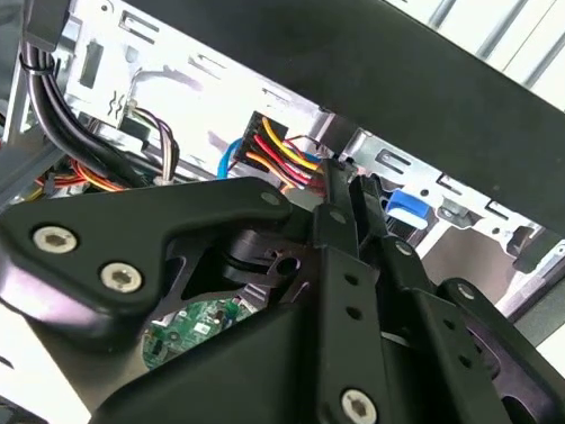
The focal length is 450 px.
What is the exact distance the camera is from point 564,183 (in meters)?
0.145

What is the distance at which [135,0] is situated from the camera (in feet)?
0.426

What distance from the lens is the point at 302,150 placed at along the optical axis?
0.571ft

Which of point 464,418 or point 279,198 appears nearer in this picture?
point 464,418

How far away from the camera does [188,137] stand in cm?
33.6

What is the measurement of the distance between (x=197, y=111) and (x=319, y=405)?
11.35 inches

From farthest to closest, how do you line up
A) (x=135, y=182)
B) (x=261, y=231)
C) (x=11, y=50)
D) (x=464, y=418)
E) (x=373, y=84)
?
(x=11, y=50), (x=135, y=182), (x=373, y=84), (x=261, y=231), (x=464, y=418)

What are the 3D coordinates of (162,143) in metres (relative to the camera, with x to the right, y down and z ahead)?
(-0.073, -0.042, 0.279)

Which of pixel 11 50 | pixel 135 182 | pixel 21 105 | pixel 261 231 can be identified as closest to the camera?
pixel 261 231

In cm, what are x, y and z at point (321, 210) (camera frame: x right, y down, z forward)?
(1.1, 0.0, 12.7)

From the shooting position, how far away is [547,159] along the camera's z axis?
141 mm

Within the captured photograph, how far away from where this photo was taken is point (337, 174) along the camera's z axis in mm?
150

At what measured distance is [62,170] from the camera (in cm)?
31.6

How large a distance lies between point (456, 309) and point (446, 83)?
0.070m

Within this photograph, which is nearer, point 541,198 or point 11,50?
point 541,198

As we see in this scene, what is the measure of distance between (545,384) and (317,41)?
106 mm

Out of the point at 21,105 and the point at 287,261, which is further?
the point at 21,105

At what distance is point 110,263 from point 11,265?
14 millimetres

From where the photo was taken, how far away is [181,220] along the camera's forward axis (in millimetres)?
92

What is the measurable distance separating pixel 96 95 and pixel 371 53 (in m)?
0.188

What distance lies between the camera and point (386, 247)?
0.128 m

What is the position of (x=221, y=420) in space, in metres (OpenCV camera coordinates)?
(-0.008, 0.029, 0.061)

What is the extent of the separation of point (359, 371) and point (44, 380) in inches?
1.93
